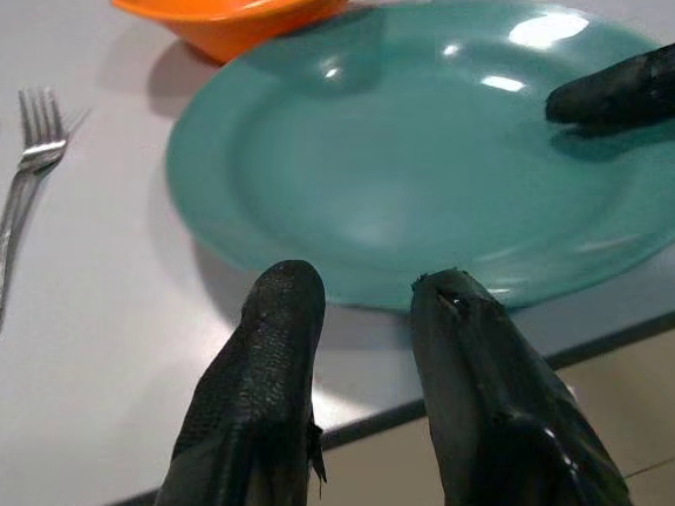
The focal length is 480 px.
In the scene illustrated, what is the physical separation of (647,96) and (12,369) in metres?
0.269

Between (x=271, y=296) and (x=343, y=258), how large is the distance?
4.26 inches

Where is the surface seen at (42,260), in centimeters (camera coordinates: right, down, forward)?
(-13.8, 0.4, 21.7)

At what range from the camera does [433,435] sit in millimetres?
83

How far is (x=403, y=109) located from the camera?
0.248 meters

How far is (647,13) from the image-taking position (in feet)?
1.014

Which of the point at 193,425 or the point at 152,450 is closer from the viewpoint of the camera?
the point at 193,425

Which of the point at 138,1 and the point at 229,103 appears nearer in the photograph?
the point at 229,103

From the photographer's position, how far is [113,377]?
17.3cm

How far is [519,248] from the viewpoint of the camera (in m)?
0.179

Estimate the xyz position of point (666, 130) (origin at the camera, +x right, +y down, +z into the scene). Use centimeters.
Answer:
(12.8, -4.8, 18.6)

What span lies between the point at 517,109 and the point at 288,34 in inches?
5.20

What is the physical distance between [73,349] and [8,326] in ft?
0.120

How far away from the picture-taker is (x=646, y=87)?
0.183 meters

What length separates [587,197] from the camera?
187 mm

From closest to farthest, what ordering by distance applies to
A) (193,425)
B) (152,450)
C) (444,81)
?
(193,425) → (152,450) → (444,81)

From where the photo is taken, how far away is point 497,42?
24.8 cm

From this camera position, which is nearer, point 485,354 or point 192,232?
point 485,354

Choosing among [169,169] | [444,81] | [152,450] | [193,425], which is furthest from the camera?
[444,81]

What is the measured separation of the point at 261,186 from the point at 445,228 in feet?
0.283

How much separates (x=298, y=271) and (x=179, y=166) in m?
0.143

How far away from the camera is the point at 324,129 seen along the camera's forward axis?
24.6 cm

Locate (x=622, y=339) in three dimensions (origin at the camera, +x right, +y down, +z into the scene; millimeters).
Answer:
(99, 30, 165)
